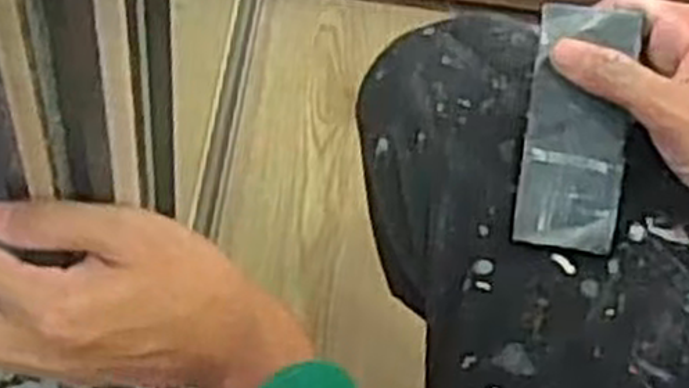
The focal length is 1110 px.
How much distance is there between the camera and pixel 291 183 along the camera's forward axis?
96.7cm

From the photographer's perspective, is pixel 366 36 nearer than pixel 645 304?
No

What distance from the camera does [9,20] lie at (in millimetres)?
381

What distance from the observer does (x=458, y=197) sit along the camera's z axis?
0.568 m

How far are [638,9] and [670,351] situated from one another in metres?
0.159

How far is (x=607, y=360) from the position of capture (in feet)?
1.683

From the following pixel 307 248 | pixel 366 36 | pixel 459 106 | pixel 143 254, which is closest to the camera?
pixel 143 254

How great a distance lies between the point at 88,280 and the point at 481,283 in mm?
195

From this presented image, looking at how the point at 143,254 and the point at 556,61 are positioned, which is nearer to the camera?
the point at 143,254

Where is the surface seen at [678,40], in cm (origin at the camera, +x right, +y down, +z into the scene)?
(15.5, -7.1, 52.6)

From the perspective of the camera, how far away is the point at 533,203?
1.780 feet

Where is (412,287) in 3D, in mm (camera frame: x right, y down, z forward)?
(39, 54, 645)

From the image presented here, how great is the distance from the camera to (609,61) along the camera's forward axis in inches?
20.27

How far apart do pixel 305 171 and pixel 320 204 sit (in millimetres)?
33

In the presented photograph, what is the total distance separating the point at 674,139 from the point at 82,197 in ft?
0.857

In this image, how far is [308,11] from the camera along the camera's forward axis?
1.085 m

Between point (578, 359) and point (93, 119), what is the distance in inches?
9.60

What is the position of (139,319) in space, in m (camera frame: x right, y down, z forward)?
(-0.086, 0.053, 0.463)

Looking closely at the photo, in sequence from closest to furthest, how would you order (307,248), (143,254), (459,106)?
(143,254) → (459,106) → (307,248)

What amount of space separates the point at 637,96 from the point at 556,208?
6.7 centimetres

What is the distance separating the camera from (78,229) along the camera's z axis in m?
0.468

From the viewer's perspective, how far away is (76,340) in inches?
17.89

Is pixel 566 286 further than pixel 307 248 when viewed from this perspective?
No
